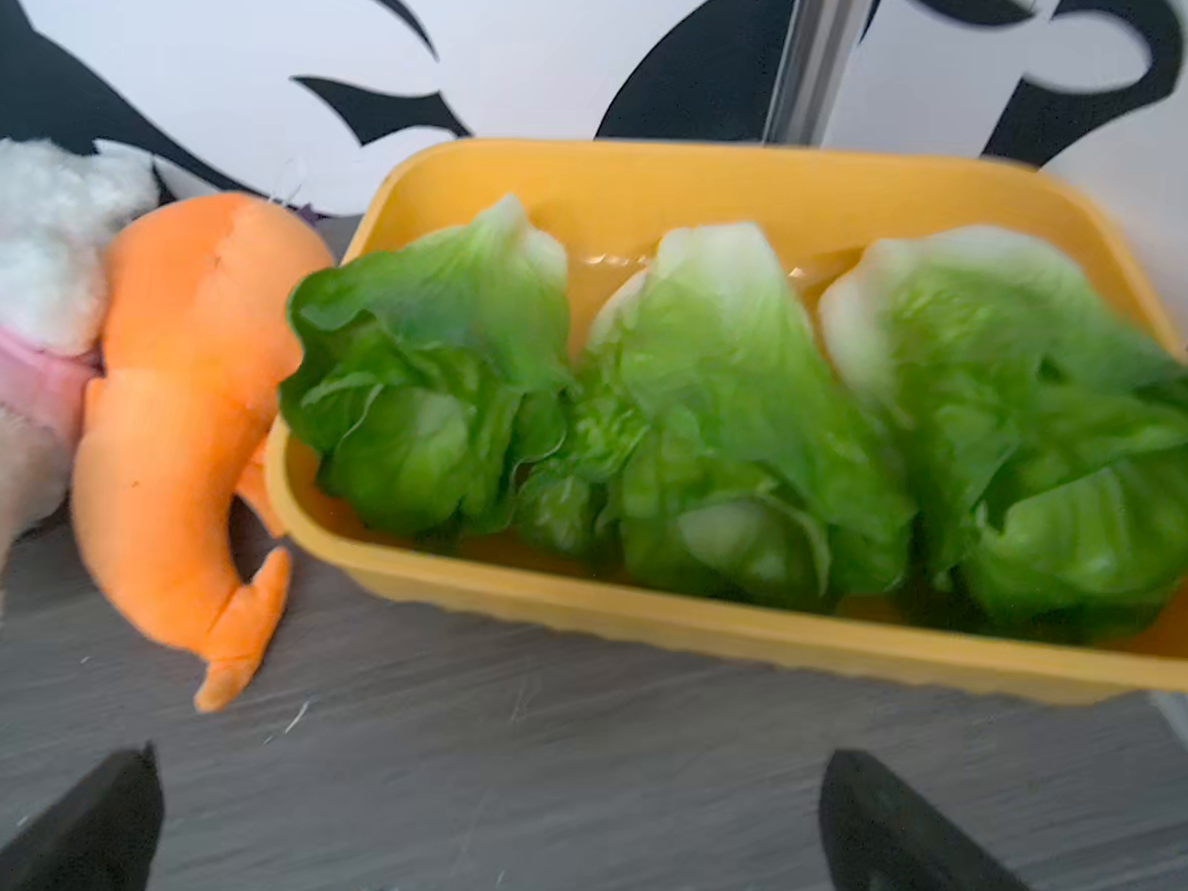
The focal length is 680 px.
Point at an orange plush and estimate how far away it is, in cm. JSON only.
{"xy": [211, 261], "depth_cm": 30.2}
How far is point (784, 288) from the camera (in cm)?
27.3
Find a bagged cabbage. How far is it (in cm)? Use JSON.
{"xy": [1085, 451], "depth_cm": 20.7}
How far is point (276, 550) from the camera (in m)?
0.296
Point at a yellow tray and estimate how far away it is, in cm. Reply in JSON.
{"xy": [608, 195], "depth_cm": 37.4}
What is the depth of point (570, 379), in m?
0.244
